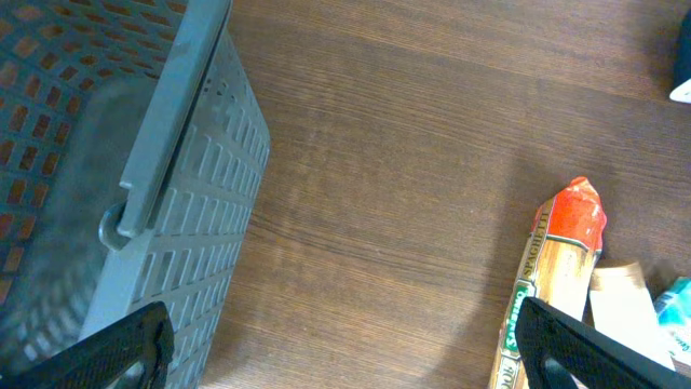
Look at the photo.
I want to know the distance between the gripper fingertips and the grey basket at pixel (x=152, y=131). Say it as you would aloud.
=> One hundred eleven millimetres
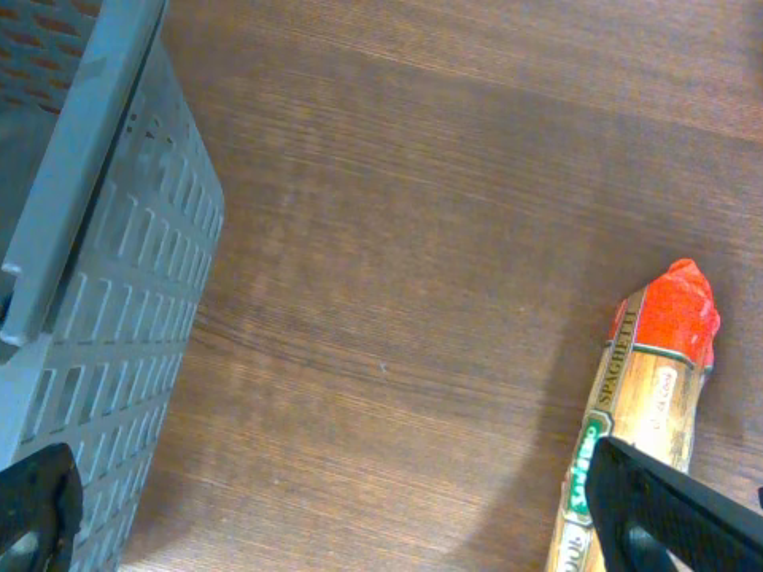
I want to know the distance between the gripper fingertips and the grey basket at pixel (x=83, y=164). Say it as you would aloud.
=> One hundred nine millimetres
